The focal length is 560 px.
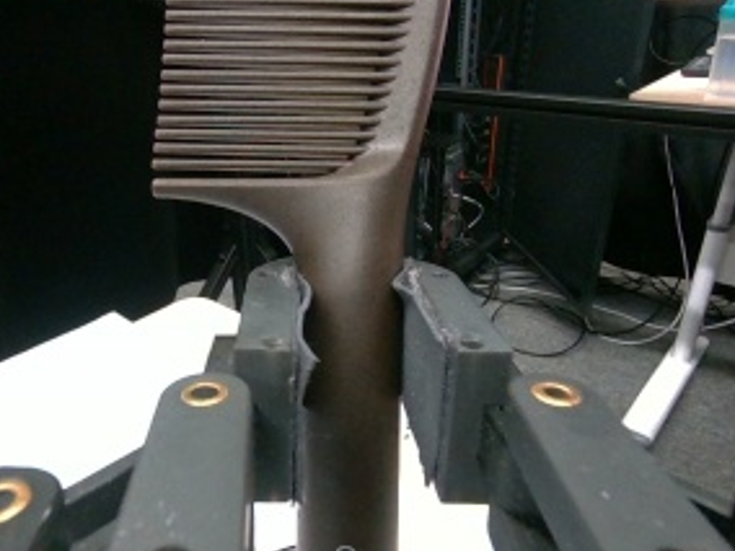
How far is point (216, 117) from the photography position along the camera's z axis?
0.310ft

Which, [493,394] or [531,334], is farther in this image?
[531,334]

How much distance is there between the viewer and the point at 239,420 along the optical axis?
0.06m

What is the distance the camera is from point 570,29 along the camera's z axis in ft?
4.94

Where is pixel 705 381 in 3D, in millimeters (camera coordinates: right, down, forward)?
(844, 268, 1520)

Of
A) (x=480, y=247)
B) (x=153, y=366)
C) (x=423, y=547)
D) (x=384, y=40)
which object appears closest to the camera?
(x=384, y=40)

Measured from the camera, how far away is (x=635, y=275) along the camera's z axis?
1.91 metres

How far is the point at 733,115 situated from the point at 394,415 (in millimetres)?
884

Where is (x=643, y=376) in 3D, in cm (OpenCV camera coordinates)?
(70.6, 26.2, 154.4)

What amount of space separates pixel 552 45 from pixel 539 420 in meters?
1.73

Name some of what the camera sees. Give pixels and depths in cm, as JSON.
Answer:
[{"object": "comb", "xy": [342, 223], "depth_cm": 9.4}]

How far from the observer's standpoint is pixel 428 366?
0.275 feet

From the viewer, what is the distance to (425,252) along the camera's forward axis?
72.71 inches

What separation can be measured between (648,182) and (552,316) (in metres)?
0.47

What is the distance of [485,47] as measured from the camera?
1.82 metres

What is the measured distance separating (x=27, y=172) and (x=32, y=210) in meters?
0.05

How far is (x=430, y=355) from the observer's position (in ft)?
0.27

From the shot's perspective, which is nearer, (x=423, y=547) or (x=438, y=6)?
(x=438, y=6)
